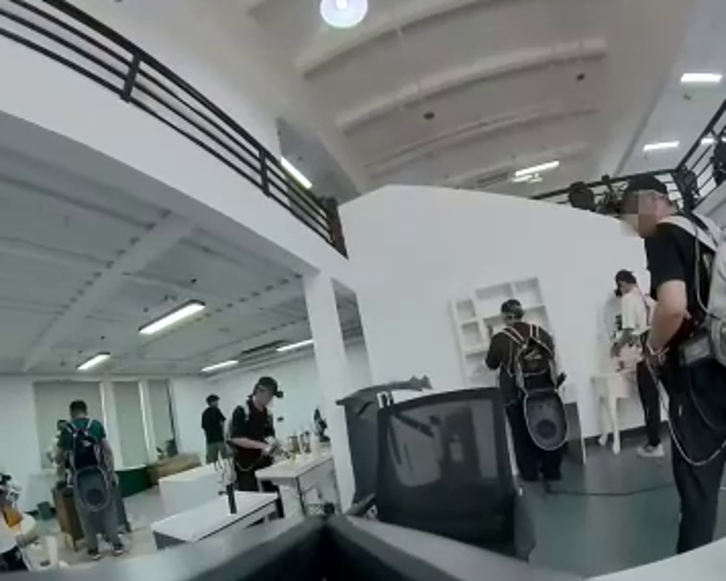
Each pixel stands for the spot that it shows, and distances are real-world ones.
Straight-line distance, pixel (x=551, y=280) to pixel (x=217, y=504): 4.0 m.
From the lens, pixel (x=202, y=286) is about 3.6 m away.
Pixel (x=588, y=431) sits 2.9 m from the camera.
Seen from the camera, pixel (x=551, y=280) lies at a depth of 3.4 m.
Comparing how far pixel (x=370, y=476) and pixel (x=131, y=370) are from the camera, the nearer is pixel (x=370, y=476).
